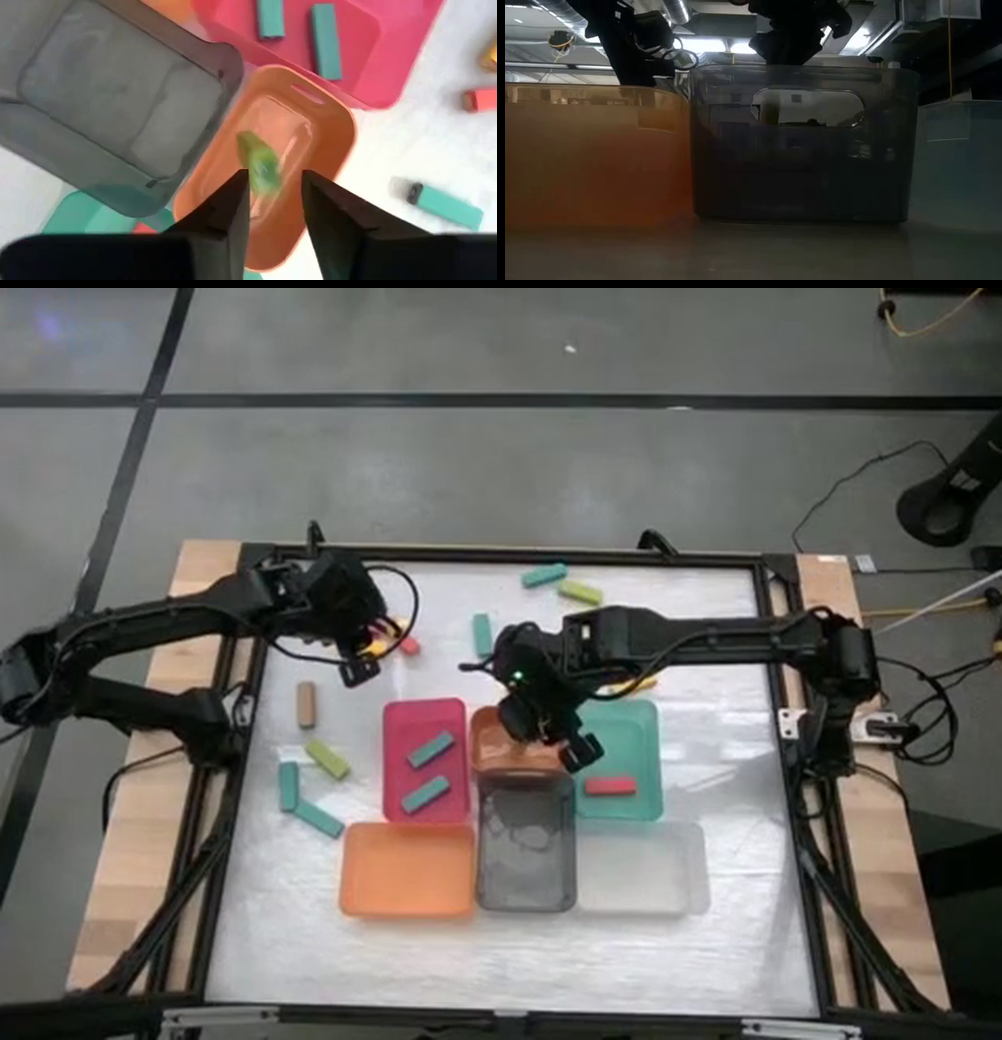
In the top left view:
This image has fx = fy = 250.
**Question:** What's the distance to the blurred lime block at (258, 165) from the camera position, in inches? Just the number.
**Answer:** 9.7

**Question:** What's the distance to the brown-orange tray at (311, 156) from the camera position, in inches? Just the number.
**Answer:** 10.3

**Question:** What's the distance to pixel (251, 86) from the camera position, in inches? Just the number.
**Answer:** 8.6

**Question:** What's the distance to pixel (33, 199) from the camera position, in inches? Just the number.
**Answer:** 9.5

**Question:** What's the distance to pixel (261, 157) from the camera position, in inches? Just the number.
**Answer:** 9.6

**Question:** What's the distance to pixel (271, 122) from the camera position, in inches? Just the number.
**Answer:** 10.4

